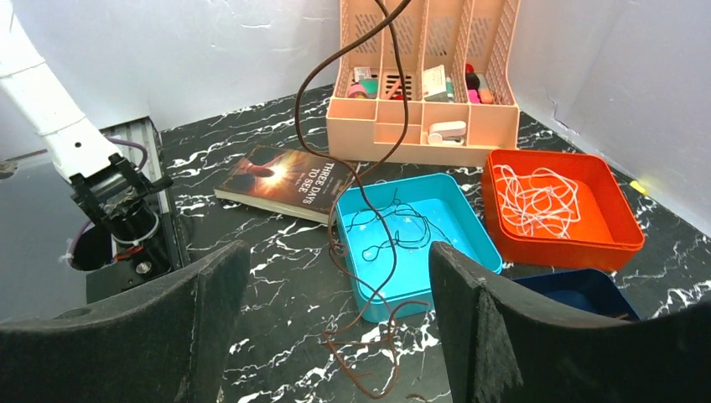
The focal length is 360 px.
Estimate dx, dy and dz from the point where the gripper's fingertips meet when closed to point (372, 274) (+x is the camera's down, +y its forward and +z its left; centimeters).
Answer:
(7.7, 35.2, -3.1)

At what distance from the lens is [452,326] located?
114 mm

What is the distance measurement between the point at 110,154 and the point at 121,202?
0.205 ft

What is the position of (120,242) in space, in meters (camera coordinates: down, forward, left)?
(0.053, 0.523, 0.343)

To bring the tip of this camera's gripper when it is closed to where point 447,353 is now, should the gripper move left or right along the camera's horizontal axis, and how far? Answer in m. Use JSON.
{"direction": "right", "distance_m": 0.038}

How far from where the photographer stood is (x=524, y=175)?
61.6cm

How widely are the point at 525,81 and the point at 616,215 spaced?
378 millimetres

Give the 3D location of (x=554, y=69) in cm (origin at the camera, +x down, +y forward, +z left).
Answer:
(-26.8, 71.1, -39.1)

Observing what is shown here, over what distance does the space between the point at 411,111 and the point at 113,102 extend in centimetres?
58.4

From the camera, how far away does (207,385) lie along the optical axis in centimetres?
10.5

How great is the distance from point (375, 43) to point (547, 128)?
1.346ft

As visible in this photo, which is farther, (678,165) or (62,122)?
(678,165)

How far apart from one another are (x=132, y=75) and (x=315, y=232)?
49.1cm

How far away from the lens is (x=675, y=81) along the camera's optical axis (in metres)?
0.538

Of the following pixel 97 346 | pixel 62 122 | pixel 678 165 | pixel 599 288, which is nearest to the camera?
pixel 97 346

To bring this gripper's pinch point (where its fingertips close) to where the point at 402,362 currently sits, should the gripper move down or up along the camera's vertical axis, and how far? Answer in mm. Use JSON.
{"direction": "down", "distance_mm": 166}

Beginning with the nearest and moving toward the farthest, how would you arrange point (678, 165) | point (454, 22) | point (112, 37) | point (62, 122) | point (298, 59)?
1. point (62, 122)
2. point (678, 165)
3. point (112, 37)
4. point (454, 22)
5. point (298, 59)

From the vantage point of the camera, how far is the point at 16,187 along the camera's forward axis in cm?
63.5

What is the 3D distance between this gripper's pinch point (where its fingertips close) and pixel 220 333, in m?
0.054

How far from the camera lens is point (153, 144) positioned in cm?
71.2

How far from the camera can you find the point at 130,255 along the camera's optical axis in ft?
1.717

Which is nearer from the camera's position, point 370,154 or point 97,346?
point 97,346

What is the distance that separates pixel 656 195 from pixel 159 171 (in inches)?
33.90

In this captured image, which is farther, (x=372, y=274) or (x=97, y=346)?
(x=372, y=274)

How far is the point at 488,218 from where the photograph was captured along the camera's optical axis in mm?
549

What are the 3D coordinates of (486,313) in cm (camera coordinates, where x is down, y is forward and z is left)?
(2.6, 8.5, -3.1)

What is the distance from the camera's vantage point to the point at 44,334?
50 millimetres
